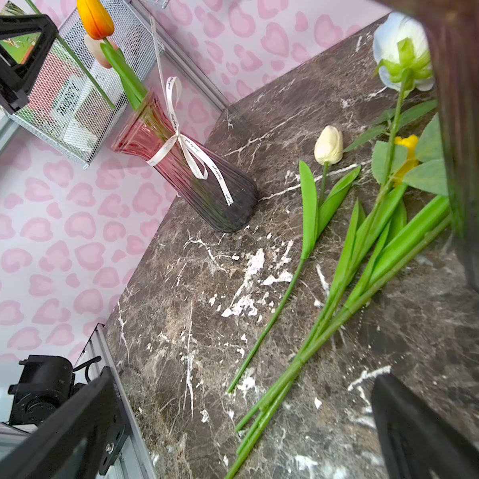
A card covers exactly one half of the image, left or right. Which half must it be if the flower @ [327, 152] is showing?
left
To look directly at the flower @ [327, 152], should a person sharing the camera's viewpoint turn left or right?
right
